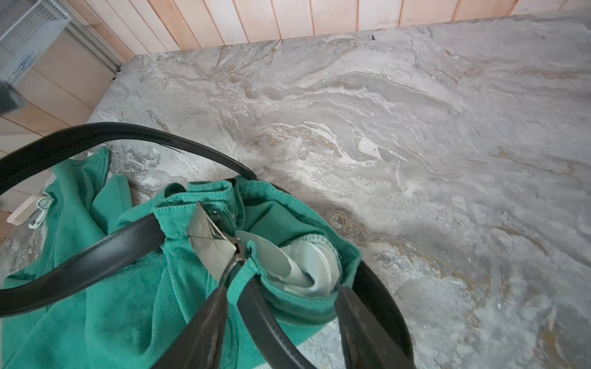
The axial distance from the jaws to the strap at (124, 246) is 8 centimeters.
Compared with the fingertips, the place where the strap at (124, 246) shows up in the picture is higher.
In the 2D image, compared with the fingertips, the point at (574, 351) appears lower.
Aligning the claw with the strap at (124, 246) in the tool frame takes 15 centimeters left and 5 centimeters down.
